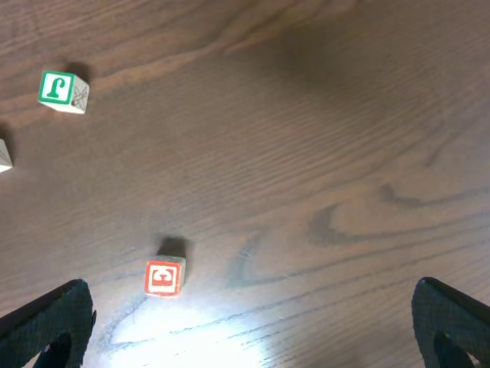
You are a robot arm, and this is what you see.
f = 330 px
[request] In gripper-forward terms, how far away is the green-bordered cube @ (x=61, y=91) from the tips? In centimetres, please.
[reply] Around 23cm.
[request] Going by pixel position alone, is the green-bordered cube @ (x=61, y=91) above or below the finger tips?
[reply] Above.
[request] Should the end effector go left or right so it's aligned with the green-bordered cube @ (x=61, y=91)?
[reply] Left.
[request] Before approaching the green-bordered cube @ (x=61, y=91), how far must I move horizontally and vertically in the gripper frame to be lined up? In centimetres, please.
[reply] 17cm to the left / 2cm up.
